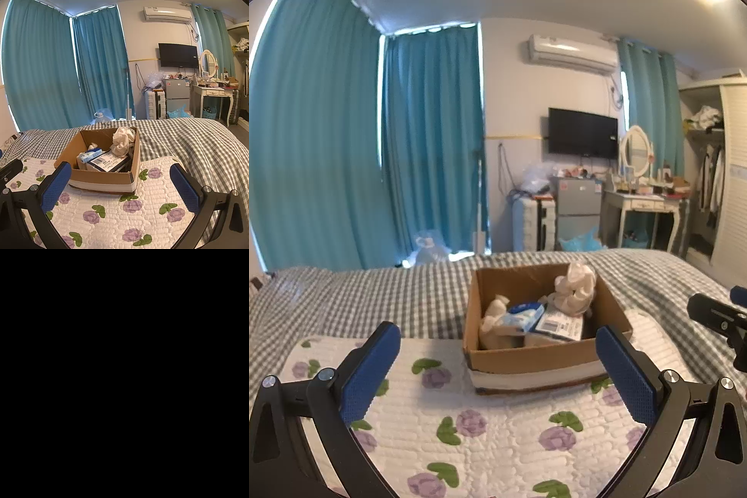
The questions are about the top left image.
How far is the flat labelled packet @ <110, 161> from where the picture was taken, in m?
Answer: Estimated at 0.317m.
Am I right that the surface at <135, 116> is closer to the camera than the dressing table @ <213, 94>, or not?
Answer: no
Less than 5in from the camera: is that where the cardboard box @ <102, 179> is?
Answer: no
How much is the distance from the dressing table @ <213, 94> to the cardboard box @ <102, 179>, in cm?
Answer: Looks like 197.5cm.
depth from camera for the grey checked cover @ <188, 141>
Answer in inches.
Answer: Looks like 15.7in.
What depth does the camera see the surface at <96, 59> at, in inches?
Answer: Looks like 75.0in.
